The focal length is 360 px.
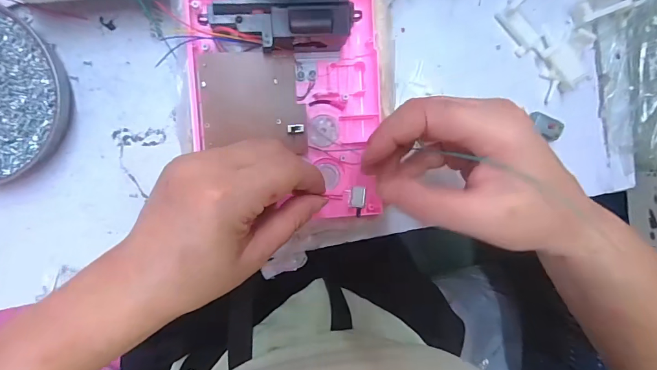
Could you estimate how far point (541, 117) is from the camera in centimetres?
31.6

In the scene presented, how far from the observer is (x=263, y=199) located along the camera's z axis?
181 mm

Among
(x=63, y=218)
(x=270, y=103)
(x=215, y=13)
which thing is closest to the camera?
(x=215, y=13)

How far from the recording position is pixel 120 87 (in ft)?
0.907

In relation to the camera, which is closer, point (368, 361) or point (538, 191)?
point (538, 191)

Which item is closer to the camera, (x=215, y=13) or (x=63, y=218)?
(x=215, y=13)

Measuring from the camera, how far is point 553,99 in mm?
328

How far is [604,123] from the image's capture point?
33.8cm

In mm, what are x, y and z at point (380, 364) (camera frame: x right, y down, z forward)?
(32, 114, 237)

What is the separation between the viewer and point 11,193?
0.275 m

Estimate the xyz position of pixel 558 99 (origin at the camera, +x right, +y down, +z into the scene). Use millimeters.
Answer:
(199, -75, 331)

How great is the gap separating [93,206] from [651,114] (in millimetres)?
478

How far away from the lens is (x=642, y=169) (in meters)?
0.367

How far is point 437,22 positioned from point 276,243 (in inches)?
9.01

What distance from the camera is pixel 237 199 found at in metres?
0.174

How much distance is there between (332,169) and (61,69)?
0.223m

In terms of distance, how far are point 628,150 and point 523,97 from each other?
0.107 m

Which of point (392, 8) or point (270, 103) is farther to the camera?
point (392, 8)

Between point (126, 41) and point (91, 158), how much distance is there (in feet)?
0.321

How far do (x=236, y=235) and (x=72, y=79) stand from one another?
20.8 centimetres

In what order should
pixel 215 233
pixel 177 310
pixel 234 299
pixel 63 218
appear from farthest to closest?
pixel 234 299 > pixel 63 218 > pixel 177 310 > pixel 215 233

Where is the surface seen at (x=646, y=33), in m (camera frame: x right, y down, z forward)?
(0.266, -0.127, 0.323)

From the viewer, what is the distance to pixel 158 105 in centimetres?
28.2
